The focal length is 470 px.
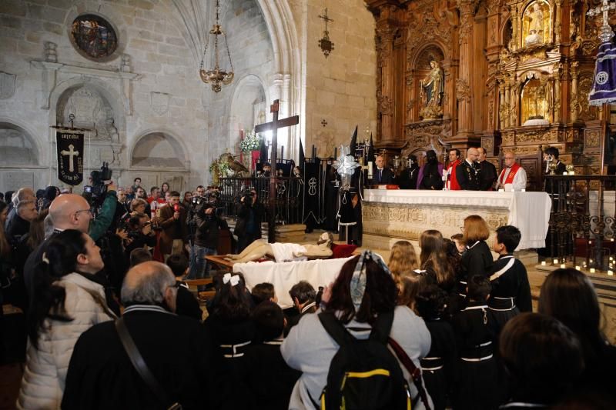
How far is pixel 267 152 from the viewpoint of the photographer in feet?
40.0

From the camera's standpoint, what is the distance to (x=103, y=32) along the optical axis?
48.7 feet

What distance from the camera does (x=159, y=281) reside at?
1.97 meters

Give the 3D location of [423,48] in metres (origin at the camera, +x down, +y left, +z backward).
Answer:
(-4.05, -2.97, -12.15)

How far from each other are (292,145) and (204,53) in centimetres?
643

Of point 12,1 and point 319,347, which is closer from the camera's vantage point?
point 319,347

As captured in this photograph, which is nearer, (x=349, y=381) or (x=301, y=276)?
(x=349, y=381)

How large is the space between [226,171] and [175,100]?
5.02 metres

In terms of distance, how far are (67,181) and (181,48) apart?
19.8 ft

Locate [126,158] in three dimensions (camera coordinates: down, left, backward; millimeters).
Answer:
(-1491, 5852, -15188)

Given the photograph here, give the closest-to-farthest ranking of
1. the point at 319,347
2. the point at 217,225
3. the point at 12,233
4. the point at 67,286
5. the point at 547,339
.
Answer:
the point at 547,339, the point at 319,347, the point at 67,286, the point at 12,233, the point at 217,225

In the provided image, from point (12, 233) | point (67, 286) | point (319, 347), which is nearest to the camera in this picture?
point (319, 347)

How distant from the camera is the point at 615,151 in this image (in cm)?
862

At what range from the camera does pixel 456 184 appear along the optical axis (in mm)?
8227

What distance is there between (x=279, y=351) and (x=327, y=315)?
0.96 meters

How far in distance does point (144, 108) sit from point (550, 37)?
1196 cm

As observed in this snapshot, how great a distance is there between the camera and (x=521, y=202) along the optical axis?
6586 mm

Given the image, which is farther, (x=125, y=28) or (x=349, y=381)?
(x=125, y=28)

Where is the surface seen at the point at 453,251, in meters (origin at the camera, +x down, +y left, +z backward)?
(0.38, -1.19, -3.85)

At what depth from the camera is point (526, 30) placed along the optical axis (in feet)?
32.5

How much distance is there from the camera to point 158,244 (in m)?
7.45

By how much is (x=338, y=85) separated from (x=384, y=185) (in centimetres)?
446

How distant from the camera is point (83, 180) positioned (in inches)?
567
